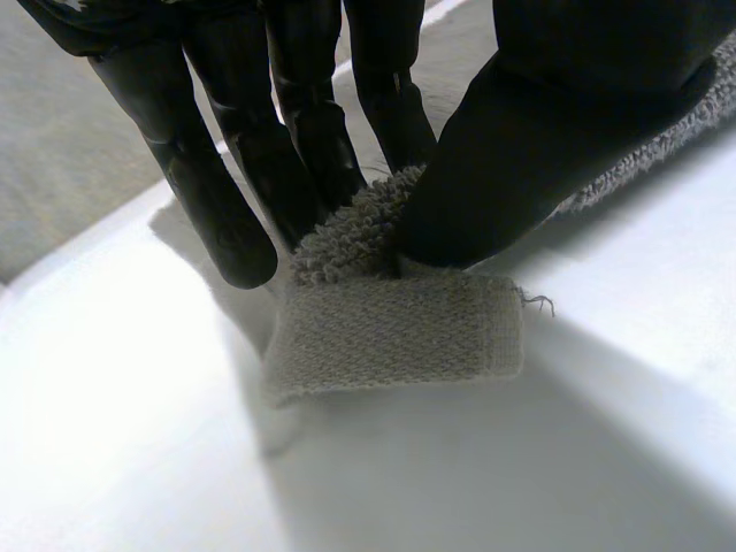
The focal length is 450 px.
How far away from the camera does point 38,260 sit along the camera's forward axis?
0.587 meters

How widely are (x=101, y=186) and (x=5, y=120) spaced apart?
11.8 centimetres

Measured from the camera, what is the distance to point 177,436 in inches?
6.26

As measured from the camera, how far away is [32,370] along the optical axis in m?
0.282

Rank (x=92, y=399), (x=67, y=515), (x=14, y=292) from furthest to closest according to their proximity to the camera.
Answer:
(x=14, y=292)
(x=92, y=399)
(x=67, y=515)

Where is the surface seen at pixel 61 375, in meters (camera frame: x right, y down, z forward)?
(-0.174, 0.054, 0.253)

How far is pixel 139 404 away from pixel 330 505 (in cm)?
11.5

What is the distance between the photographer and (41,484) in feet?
0.583

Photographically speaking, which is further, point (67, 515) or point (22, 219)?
point (22, 219)

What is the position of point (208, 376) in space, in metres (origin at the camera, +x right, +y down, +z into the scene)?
(-0.064, 0.038, 0.179)

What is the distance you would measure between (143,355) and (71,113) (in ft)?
1.576

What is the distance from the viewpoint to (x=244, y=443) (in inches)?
5.55

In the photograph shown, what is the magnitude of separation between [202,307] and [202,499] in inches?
4.62

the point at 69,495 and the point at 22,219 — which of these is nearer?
the point at 69,495

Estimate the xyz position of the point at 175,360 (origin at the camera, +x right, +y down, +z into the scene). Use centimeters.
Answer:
(-8.7, 3.6, 20.1)

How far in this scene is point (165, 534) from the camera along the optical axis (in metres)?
0.129

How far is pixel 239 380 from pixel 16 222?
0.574m

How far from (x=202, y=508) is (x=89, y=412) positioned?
11.0 cm

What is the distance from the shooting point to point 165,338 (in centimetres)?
22.4

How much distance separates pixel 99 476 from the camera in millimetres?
163

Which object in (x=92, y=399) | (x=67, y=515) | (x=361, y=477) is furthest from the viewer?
(x=92, y=399)

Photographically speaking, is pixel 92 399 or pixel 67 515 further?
pixel 92 399

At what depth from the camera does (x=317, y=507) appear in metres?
0.113
